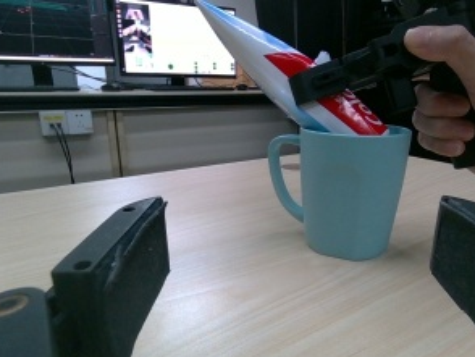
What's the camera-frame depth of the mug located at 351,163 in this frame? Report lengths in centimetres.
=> Approximately 25.0cm.
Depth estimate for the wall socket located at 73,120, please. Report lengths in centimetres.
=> Its depth is about 128.0cm.
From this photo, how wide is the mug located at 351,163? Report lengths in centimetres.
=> The mug located at 351,163: about 10.5cm.
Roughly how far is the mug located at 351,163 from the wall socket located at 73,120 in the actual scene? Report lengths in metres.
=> I'd say 1.307m.
